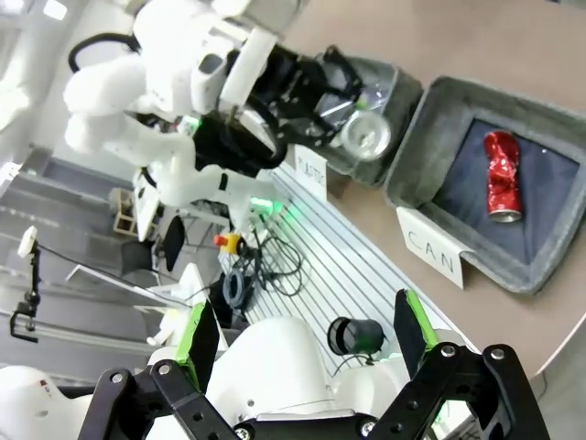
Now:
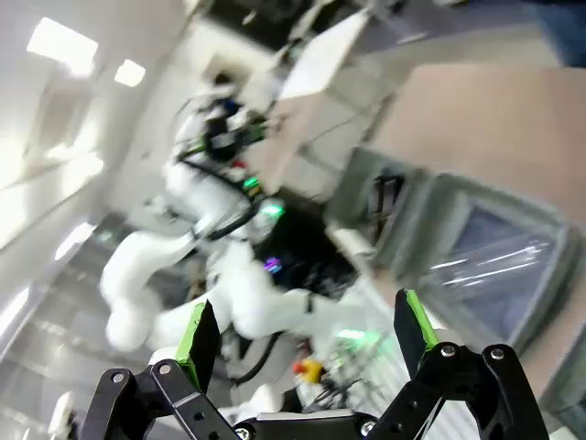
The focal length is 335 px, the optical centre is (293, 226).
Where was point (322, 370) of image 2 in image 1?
[240, 240]
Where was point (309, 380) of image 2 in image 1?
[228, 251]
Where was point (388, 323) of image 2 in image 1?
[292, 189]
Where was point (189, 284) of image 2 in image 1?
[115, 211]
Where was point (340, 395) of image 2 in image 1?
[255, 259]
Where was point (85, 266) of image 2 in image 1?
[14, 203]
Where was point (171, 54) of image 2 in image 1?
out of view
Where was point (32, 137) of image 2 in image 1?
out of view
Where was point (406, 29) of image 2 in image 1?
out of view
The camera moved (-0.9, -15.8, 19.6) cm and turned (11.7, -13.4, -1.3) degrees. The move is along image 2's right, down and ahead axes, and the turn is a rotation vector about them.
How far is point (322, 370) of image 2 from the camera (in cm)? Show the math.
Same point in image 1: (240, 240)
Lens distortion: too large to triangulate
Estimated depth ~ 100.2 cm
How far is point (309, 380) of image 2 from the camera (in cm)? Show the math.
Same point in image 1: (228, 251)
Lens distortion: too large to triangulate
Estimated depth ~ 101.1 cm
